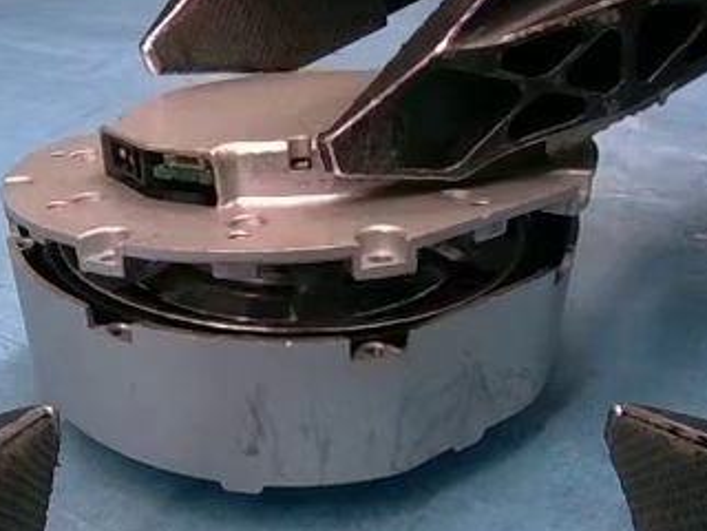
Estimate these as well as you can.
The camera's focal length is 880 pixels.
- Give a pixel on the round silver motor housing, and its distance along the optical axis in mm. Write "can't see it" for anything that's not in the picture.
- (286,390), 114 mm
